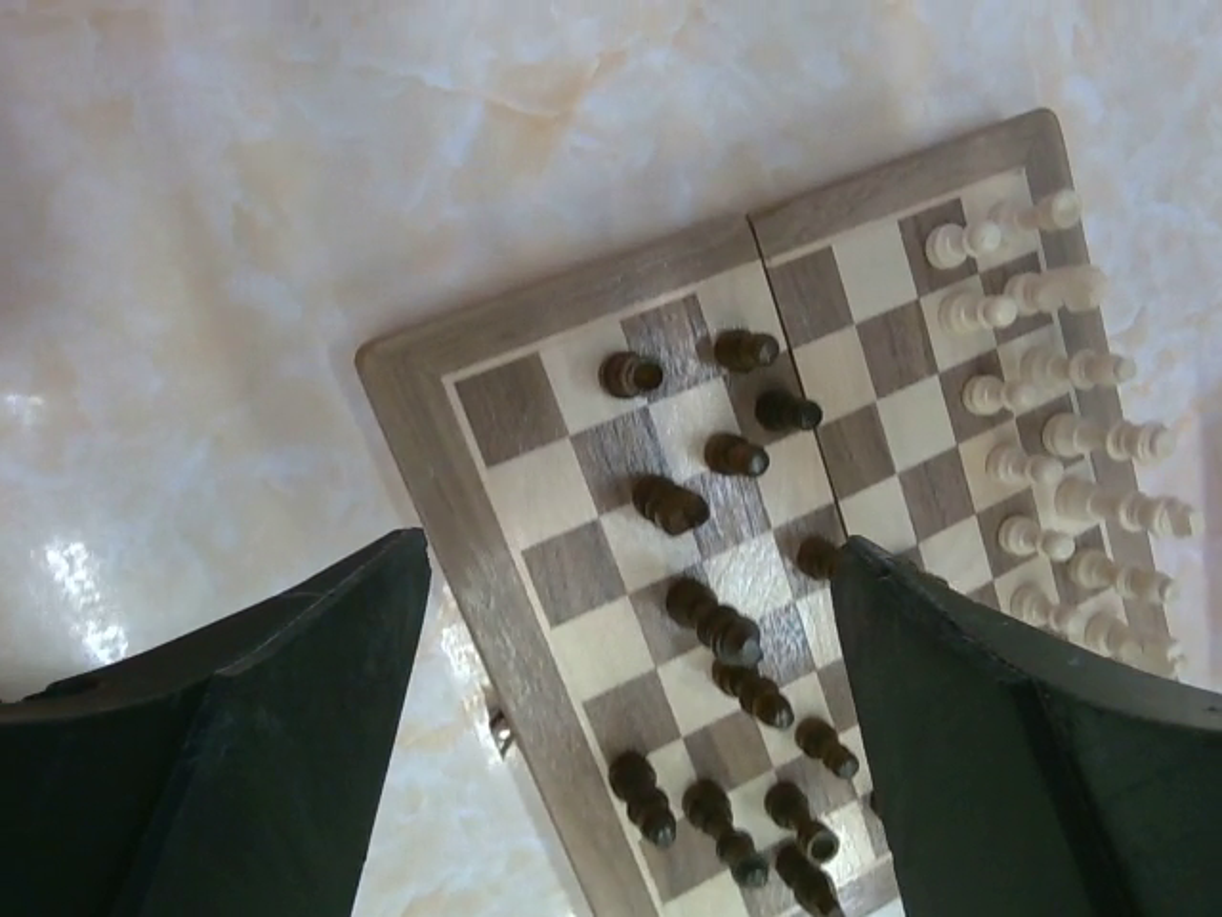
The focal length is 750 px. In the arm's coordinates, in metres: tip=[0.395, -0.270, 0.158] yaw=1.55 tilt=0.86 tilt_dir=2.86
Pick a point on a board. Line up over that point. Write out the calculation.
Board: pixel (520, 459)
Spot straight below the gripper: (535, 499)
Gap right in the picture ≈ -0.005 m
Gap up in the picture ≈ 0.014 m
Picture right, in the arm's axes = (cos(yaw), sin(yaw)) = (cos(1.55), sin(1.55)) = (0.021, 1.000)
Picture up, in the arm's axes = (-sin(yaw), cos(yaw)) = (-1.000, 0.021)
Move = gap right * picture right + gap up * picture up = -0.005 * (0.021, 1.000) + 0.014 * (-1.000, 0.021) = (-0.014, -0.005) m
Target = tip + move = (0.395, -0.270) + (-0.014, -0.005) = (0.381, -0.275) m
Distance to move = sqrt((-0.014)^2 + (-0.005)^2) = 0.015 m
Lined up already (within 0.02 m)? 0.015 < 0.02, so yes
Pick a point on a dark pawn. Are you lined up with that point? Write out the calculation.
Dark pawn: pixel (634, 782)
Spot straight below the gripper: (535, 499)
Gap right in the picture ≈ 0.034 m
Gap up in the picture ≈ -0.102 m
Picture right, in the arm's axes = (cos(yaw), sin(yaw)) = (cos(1.55), sin(1.55)) = (0.021, 1.000)
Picture up, in the arm's axes = (-sin(yaw), cos(yaw)) = (-1.000, 0.021)
Move = gap right * picture right + gap up * picture up = 0.034 * (0.021, 1.000) + (-0.102) * (-1.000, 0.021) = (0.103, 0.032) m
Target = tip + move = (0.395, -0.270) + (0.103, 0.032) = (0.498, -0.238) m
Distance to move = sqrt(0.103^2 + 0.032^2) = 0.108 m
Lined up (within 0.02 m)? 0.108 >= 0.02, so no
